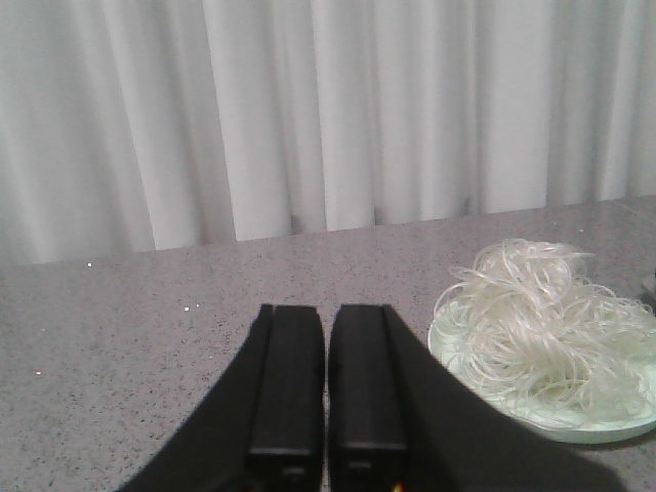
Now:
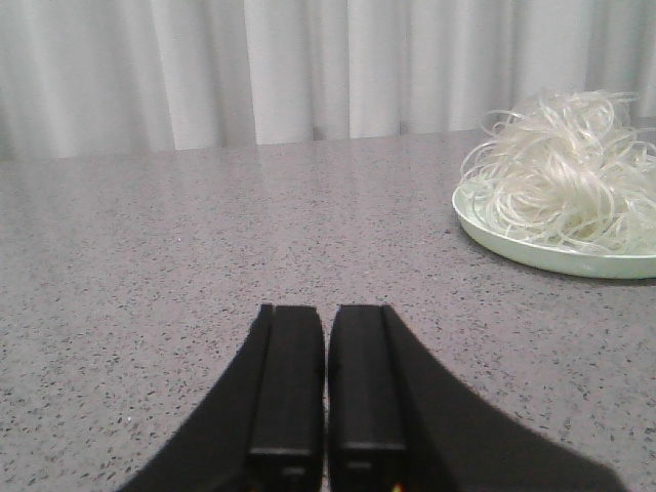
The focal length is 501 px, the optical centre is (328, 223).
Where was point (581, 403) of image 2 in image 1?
out of view
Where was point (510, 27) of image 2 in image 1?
[474, 119]
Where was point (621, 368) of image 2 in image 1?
out of view
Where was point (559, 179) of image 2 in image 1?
[524, 341]
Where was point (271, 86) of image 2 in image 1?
[248, 186]
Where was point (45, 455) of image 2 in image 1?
out of view
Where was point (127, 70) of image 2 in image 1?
[105, 175]
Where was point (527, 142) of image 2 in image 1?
[493, 295]
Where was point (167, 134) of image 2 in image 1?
[147, 233]
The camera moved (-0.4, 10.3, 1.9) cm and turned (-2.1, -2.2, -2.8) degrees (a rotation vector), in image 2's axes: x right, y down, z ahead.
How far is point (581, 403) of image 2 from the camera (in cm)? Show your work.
In image 1: out of view, so can't triangulate
Estimated depth ≈ 21.3 cm
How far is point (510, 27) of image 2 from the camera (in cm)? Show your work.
In image 1: (474, 119)
Lens distortion: small
Without the rotation = (474, 119) rotated by (2.1, 2.2, 2.8) degrees = (502, 106)
Disparity in y = 106 − 27 = 79 px
Pixels from centre = 106 − 223 = -117 px
Depth = (focal length × move down − pixels from centre × move ahead) ÷ disparity = (501 × 10.3 − (-117) × 1.9) ÷ 79 = (5160.3 − (-222.3)) ÷ 79 = 5382.6 ÷ 79 = 68.1 cm
